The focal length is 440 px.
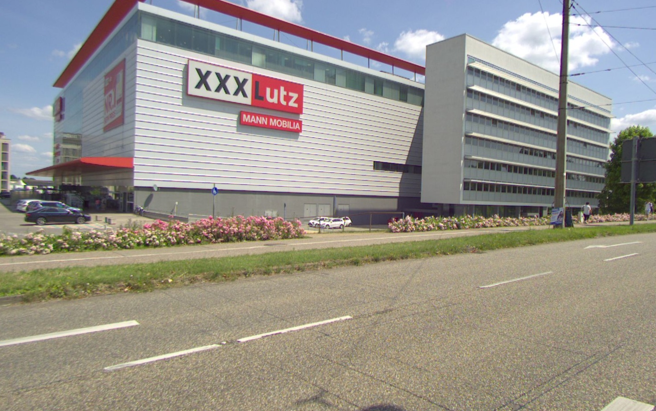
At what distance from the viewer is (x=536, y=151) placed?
79509 mm

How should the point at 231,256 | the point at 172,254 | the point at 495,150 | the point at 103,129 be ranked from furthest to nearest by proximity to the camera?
the point at 495,150 → the point at 103,129 → the point at 172,254 → the point at 231,256

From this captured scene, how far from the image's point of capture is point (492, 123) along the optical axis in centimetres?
7055

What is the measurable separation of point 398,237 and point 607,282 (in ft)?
27.9

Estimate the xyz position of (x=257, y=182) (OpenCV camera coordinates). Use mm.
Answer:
(-10175, -3125, 63350)

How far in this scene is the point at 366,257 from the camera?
36.1 ft

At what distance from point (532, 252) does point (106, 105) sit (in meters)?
65.1

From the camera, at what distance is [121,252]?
11284mm

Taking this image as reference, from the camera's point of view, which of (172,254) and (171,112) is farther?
(171,112)

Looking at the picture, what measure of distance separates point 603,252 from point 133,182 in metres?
50.9

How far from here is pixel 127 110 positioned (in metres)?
54.9

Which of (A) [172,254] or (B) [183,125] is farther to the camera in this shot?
(B) [183,125]

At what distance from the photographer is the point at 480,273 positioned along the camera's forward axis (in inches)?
363

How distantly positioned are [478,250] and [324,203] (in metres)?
57.8

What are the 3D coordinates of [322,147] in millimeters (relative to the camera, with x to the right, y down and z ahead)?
(-950, -8859, 70381)

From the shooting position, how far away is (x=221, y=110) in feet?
195

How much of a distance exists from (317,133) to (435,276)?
62104 millimetres

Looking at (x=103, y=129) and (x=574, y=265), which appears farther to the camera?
(x=103, y=129)

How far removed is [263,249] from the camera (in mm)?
11948

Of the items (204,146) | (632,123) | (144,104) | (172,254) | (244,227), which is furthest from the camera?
(204,146)

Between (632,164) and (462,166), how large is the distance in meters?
37.5

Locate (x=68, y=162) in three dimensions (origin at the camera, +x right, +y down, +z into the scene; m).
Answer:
(-32.61, -5.12, 55.28)

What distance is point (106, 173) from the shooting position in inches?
2511
